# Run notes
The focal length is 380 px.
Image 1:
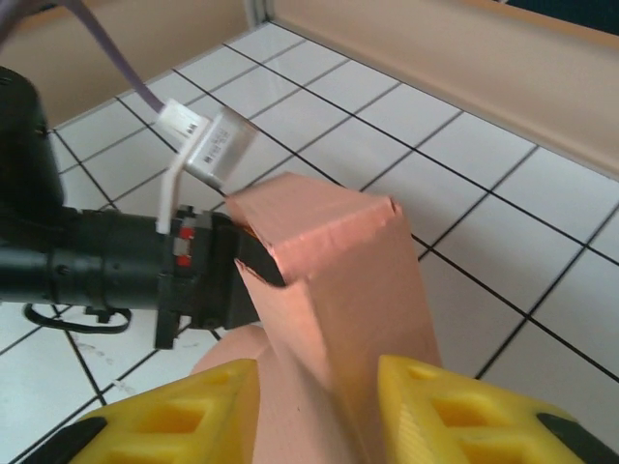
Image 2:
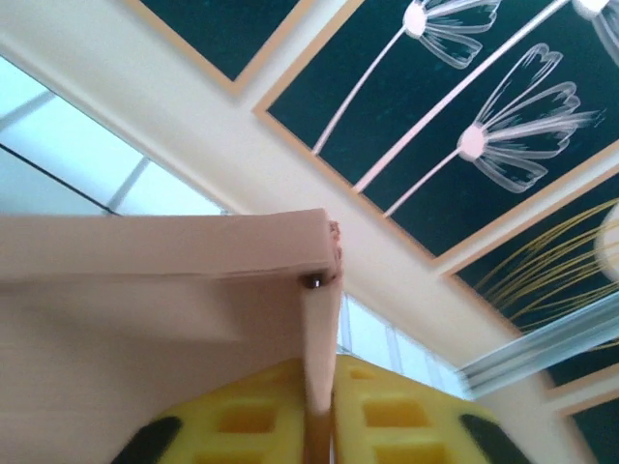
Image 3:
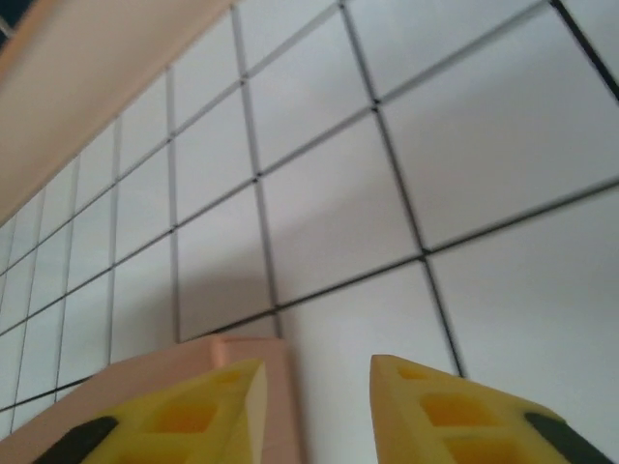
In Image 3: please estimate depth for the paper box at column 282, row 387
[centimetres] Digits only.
21.1

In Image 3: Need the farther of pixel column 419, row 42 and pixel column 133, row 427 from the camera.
pixel column 419, row 42

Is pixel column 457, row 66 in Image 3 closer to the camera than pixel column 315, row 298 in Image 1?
no

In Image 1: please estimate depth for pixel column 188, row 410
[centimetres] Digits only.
7.1

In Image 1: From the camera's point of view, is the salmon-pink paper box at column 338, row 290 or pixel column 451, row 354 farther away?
pixel column 451, row 354

